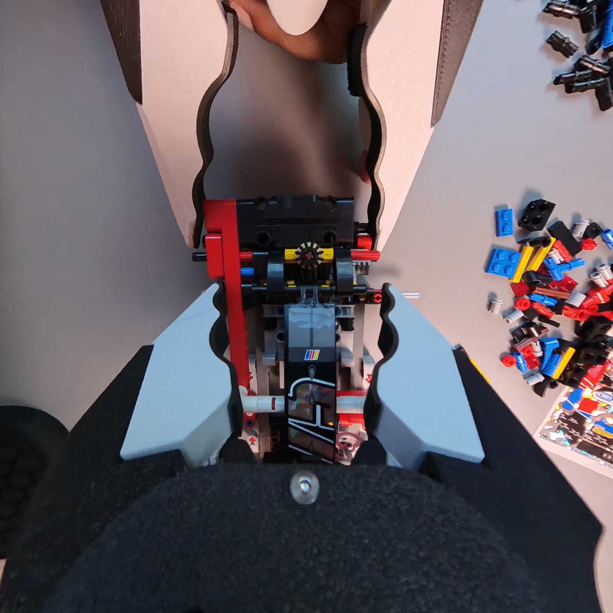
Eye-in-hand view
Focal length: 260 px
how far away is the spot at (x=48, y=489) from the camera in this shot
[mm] 52mm
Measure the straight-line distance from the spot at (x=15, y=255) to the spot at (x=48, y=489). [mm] 212mm
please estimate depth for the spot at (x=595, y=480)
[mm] 193mm
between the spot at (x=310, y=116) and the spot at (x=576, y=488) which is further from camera the spot at (x=576, y=488)
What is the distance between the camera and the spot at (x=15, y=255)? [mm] 181mm
